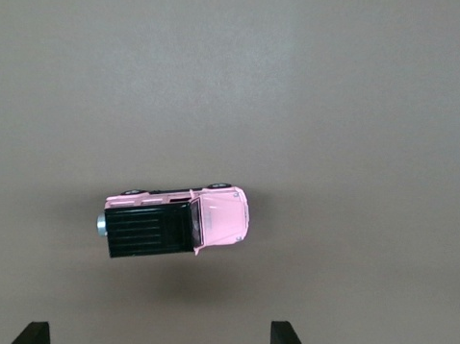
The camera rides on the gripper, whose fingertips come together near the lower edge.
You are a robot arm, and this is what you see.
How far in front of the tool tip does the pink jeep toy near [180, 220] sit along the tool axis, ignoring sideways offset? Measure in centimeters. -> about 14.7 cm
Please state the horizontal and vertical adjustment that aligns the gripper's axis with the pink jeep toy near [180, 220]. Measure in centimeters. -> 0.6 cm right, 2.2 cm up
